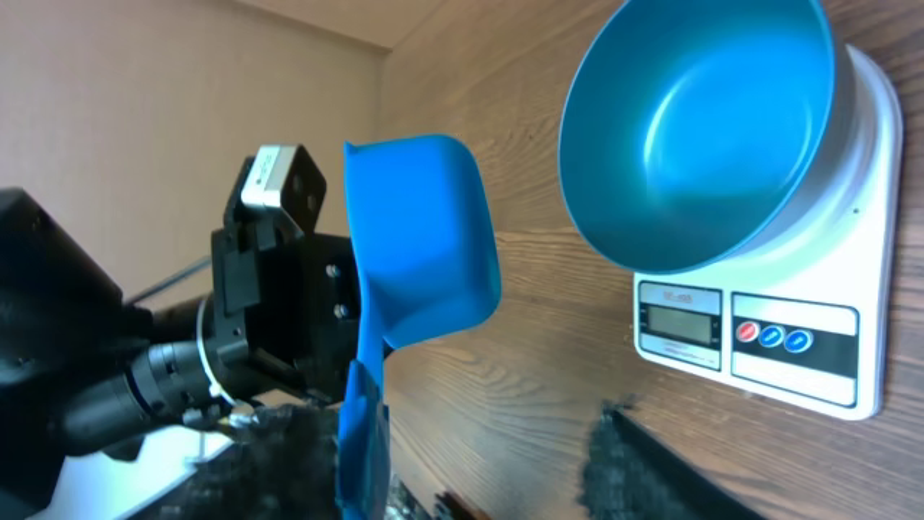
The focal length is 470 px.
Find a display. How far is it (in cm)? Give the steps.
Pixel: (682, 324)
Endpoints: (649, 318), (711, 330)
Span in pixels = sqrt((711 - 649)^2 + (330 - 318)^2) = 63 px
True span: about 4.6 cm
Distance = focal length * true span / span in pixels = 470 * 4.6 / 63 = 34.3 cm
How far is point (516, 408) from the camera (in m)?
0.523
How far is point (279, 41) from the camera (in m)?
0.858
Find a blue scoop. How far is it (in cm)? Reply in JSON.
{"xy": [422, 231], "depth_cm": 14.7}
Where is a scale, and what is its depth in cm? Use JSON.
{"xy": [765, 322], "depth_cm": 28.1}
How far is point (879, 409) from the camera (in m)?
0.247
